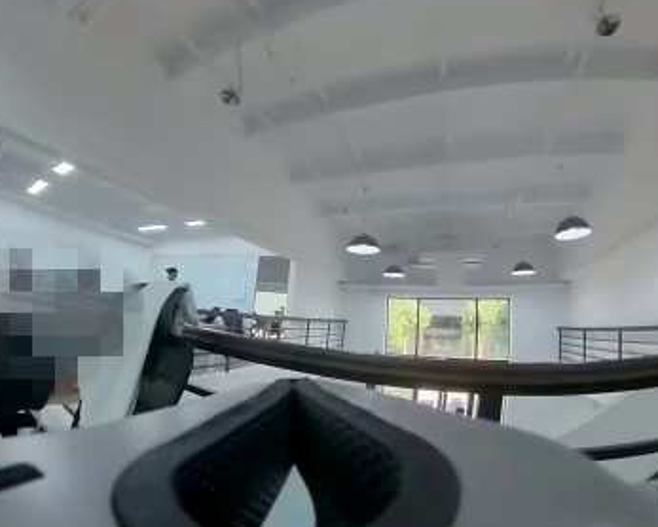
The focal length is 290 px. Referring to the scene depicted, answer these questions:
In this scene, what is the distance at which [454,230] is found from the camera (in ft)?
20.304

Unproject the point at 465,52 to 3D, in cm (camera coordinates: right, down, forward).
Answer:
(153.1, -221.6, 249.6)

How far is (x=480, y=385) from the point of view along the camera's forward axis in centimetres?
66.2

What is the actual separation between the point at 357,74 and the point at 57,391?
12.322ft

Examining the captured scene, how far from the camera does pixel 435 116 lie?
3500mm

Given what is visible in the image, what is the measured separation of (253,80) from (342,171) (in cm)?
220.5

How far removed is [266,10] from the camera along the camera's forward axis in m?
2.053

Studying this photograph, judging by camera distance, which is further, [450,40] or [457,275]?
[457,275]

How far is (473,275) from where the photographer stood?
6.291 m

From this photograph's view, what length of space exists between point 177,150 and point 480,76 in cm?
367.4

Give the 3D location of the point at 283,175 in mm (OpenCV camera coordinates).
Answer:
(-801, -1582, 4915)

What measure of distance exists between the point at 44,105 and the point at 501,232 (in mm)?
7636

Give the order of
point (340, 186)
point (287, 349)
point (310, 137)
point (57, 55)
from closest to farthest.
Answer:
point (287, 349), point (57, 55), point (310, 137), point (340, 186)

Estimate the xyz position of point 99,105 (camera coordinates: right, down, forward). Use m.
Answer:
(-2.244, -1.549, 2.040)

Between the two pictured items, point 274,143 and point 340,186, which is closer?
point 274,143

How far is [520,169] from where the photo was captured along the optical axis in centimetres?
408.1

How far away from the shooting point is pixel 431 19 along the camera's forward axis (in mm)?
2161

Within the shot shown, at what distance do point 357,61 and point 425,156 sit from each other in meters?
2.001

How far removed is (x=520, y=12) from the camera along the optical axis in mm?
1864

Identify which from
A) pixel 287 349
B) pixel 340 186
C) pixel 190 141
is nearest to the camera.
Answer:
pixel 287 349

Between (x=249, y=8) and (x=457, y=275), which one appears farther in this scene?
(x=457, y=275)

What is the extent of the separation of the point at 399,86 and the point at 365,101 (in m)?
0.457

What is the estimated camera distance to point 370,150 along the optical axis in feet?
14.504
